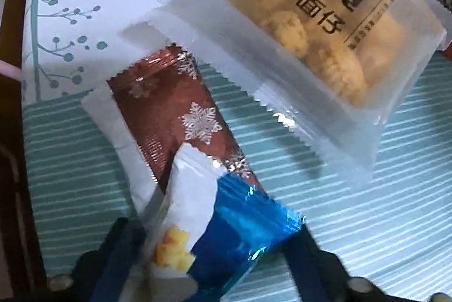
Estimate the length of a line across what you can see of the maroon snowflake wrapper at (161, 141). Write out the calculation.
Actual size ≈ 4.3 cm
Edges: (122, 162), (219, 112)
Apparent size = sqrt((219 - 122)^2 + (162 - 112)^2) = 109 px
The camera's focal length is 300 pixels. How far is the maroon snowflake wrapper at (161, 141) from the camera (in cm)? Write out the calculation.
Depth = focal length * actual size / apparent size = 300 * 4.3 / 109 = 11.8 cm
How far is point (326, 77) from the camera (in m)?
0.100
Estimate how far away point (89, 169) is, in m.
0.128
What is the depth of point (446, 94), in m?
0.135
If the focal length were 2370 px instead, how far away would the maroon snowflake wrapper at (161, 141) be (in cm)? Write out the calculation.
Depth = focal length * actual size / apparent size = 2370 * 4.3 / 109 = 93.5 cm
